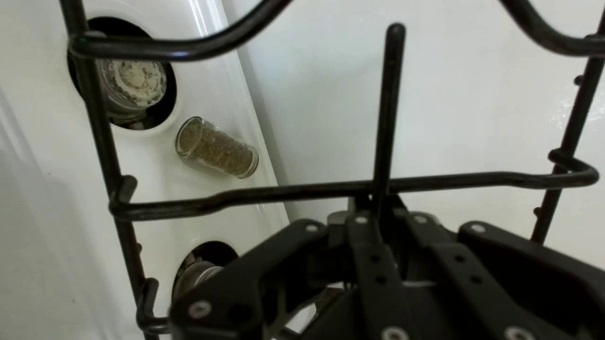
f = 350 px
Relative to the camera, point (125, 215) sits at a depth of 5.2 inches.
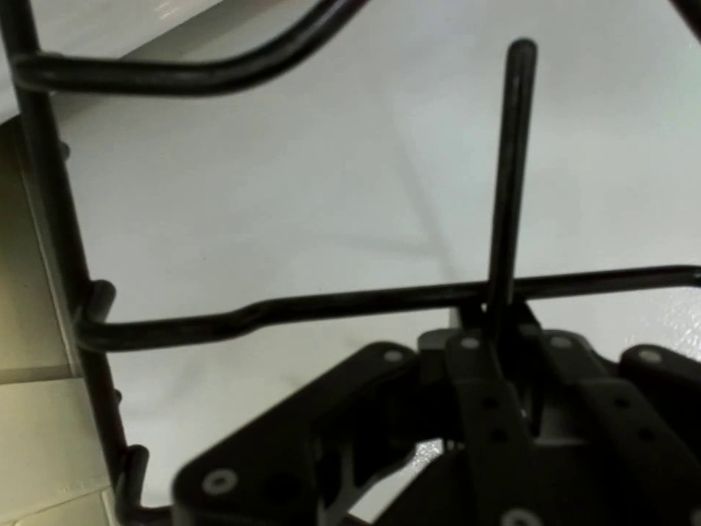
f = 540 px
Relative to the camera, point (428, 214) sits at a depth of 14.8 inches.
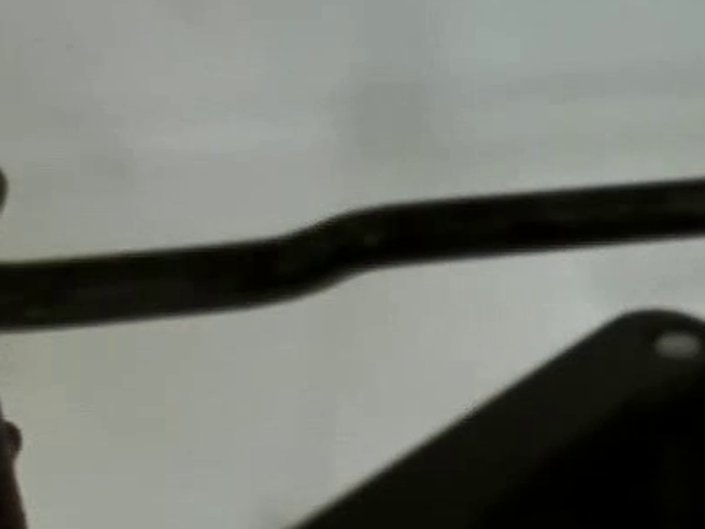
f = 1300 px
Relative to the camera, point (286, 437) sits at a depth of 11.8 inches.
